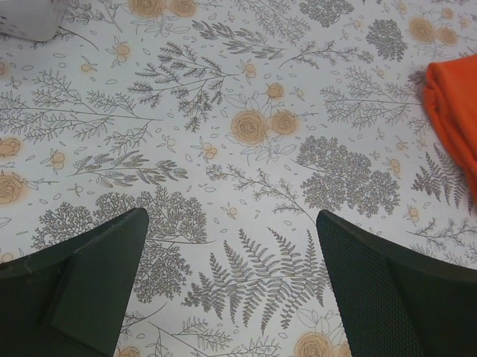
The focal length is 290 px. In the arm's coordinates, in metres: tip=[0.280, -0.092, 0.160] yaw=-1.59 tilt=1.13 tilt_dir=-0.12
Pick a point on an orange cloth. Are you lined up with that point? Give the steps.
Orange cloth: at (451, 88)
Spot straight below the gripper: (200, 233)
Offset right in the image ≈ 0.284 m
Offset up in the image ≈ 0.170 m
Image right, in the arm's axes = (cos(yaw), sin(yaw)) = (cos(-1.59), sin(-1.59)) = (-0.019, -1.000)
Image up, in the arm's axes = (-sin(yaw), cos(yaw)) = (1.000, -0.019)
Move = offset right * image right + offset up * image up = 0.284 * (-0.019, -1.000) + 0.170 * (1.000, -0.019) = (0.165, -0.287) m
New position = tip + move = (0.280, -0.092) + (0.165, -0.287) = (0.445, -0.379) m
Distance to move = sqrt(0.165^2 + (-0.287)^2) = 0.331 m
Lined up (within 0.02 m)? 0.331 >= 0.02, so no
